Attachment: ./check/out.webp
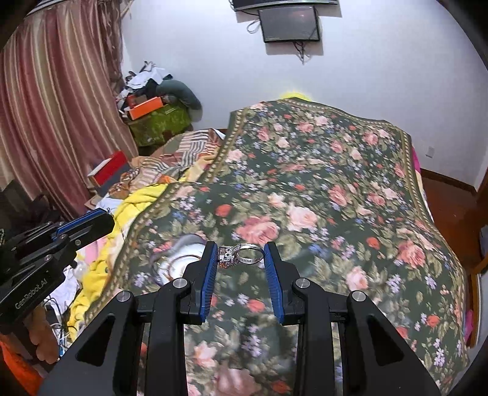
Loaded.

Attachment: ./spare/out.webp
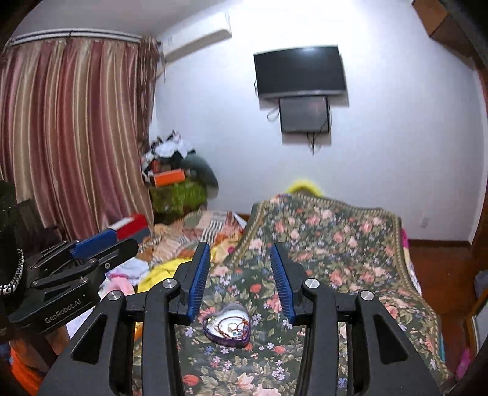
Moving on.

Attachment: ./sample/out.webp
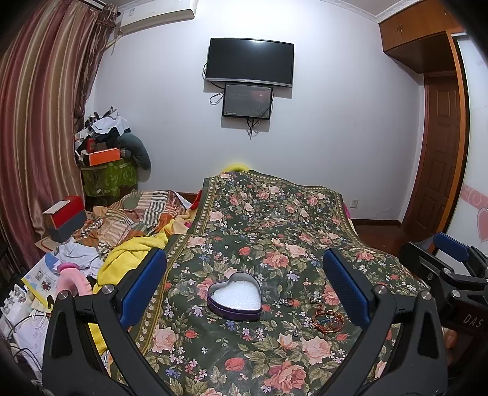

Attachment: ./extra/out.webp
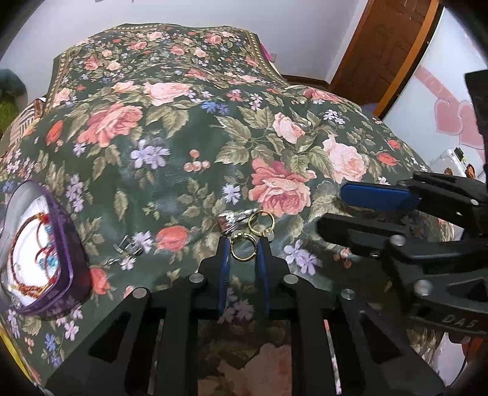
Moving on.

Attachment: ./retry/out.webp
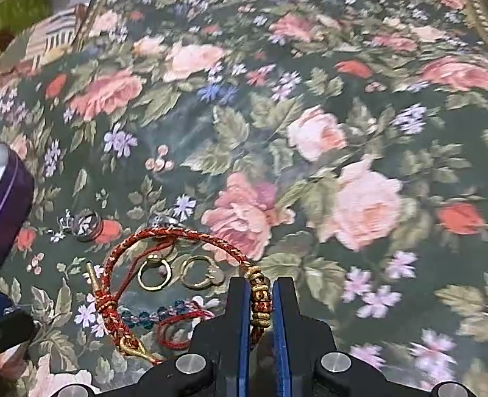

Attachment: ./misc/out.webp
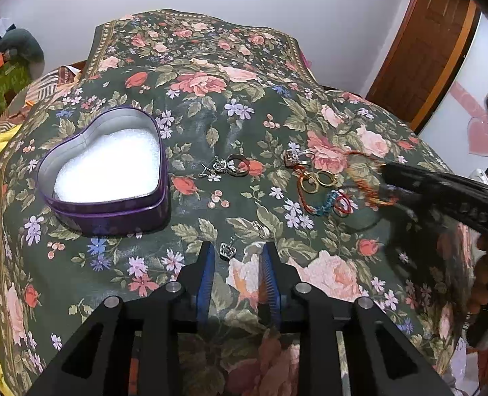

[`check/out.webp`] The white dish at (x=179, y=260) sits 25.6 centimeters from the camera.
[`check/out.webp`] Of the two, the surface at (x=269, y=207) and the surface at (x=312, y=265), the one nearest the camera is the surface at (x=312, y=265).
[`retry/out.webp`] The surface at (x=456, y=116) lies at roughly 16.4 centimeters from the camera.
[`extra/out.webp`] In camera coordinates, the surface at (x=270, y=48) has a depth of 122.1 centimeters.
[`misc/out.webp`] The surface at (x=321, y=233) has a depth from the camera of 14.5 centimeters.
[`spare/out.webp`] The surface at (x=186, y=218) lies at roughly 127.5 centimeters from the camera.
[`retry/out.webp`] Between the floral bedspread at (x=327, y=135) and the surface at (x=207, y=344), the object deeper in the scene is the floral bedspread at (x=327, y=135).
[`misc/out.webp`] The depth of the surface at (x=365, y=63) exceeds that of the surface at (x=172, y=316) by 140.6 centimeters.
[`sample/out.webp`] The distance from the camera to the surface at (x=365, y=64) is 119.4 centimeters.
